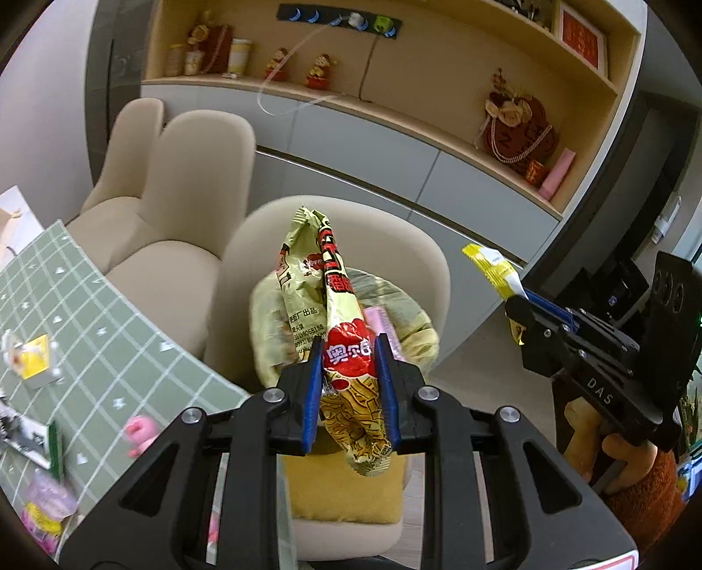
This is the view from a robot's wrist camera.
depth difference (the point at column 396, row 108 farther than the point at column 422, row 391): 28.9 inches
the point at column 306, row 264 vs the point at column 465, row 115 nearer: The point at column 306, row 264
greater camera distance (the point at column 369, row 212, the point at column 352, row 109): The point at column 352, row 109
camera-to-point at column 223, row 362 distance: 17.3 inches
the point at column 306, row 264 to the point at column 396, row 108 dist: 36.4 inches
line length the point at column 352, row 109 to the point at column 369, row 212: 16.3 inches
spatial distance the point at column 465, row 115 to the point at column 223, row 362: 40.0 inches
